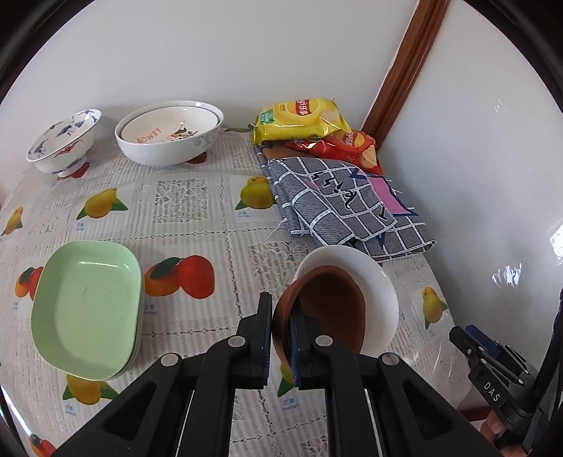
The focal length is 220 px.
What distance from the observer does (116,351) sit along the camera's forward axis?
0.15 metres

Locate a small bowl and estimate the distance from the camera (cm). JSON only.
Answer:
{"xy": [327, 309], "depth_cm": 13.1}

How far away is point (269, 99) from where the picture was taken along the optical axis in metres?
0.42

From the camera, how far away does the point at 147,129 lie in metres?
0.32

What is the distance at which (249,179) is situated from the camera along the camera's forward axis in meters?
0.33

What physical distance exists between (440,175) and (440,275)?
24.5cm

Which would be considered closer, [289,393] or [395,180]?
[289,393]

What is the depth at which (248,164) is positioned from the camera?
36.2 cm

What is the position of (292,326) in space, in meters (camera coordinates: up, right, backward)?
(-0.035, 0.006, -0.087)

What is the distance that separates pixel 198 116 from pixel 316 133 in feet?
0.76

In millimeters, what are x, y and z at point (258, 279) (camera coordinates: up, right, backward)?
(-40, -23, -245)

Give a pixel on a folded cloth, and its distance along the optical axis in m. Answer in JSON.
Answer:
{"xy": [345, 203], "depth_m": 0.320}

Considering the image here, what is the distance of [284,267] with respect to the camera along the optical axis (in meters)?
0.26

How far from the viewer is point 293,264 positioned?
268 millimetres

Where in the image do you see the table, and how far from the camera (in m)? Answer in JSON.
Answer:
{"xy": [197, 224], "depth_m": 0.265}

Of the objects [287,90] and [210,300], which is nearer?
[210,300]

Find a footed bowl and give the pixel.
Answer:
(63, 140)

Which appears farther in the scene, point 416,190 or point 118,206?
point 416,190

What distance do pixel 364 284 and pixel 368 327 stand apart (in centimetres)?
5.0

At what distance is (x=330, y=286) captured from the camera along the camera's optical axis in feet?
0.42

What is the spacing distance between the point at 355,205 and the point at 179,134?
1.154ft
